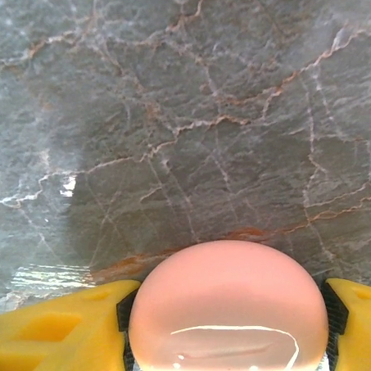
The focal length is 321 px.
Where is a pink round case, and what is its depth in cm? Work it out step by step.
Location: (227, 285)
Endpoints: (133, 305), (324, 305)
Span in pixels = 324 - 133 = 191 px
Actual span ~ 4.7 cm
Distance = focal length * actual span / span in pixels = 321 * 4.7 / 191 = 7.9 cm
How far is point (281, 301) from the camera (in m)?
0.07
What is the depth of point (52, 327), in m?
0.07
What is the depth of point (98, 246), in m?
0.08
